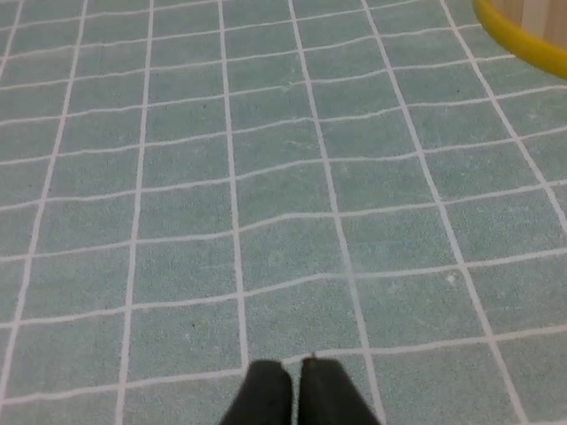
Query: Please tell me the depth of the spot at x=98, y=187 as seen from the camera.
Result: 38.2 centimetres
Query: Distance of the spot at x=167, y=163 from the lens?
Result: 39.3 centimetres
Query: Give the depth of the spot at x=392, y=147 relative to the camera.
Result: 38.4 centimetres
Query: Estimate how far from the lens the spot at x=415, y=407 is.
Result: 26.9 centimetres
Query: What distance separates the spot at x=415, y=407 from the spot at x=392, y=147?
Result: 15.4 centimetres
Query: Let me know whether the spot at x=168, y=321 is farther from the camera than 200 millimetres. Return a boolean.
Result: true
